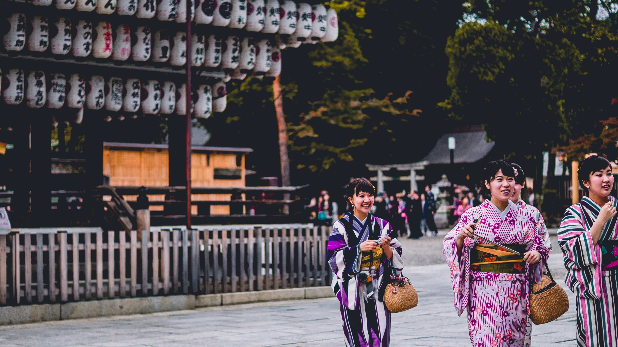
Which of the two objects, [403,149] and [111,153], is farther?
[403,149]

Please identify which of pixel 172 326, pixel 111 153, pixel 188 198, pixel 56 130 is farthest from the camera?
pixel 56 130

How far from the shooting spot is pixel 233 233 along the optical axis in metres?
10.3

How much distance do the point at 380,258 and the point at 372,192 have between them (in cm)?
45

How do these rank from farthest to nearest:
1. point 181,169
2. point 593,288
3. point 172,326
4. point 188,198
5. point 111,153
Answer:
1. point 111,153
2. point 181,169
3. point 188,198
4. point 172,326
5. point 593,288

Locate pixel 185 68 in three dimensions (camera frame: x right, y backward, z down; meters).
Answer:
(-2.08, -12.09, -1.78)

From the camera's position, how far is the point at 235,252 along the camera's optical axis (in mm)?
10359

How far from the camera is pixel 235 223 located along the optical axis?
42.4ft

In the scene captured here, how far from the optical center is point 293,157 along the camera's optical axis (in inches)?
1178

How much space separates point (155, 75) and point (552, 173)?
24.5 m

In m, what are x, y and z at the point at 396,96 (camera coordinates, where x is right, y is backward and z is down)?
(3.96, -32.25, -3.50)

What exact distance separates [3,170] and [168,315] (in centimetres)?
623

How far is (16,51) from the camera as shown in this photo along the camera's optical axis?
10.3 meters

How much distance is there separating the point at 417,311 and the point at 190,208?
3.79 meters

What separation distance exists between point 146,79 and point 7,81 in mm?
2364

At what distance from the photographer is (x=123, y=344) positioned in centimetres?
697

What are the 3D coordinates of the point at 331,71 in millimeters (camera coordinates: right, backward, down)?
(880, -28031, -4022)

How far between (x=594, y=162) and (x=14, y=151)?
10.6 metres

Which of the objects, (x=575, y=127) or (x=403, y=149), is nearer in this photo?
(x=575, y=127)

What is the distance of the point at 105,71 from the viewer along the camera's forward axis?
38.9 ft

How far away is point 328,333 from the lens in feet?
24.6

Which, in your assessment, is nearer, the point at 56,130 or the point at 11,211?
the point at 11,211

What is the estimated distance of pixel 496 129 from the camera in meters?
25.6
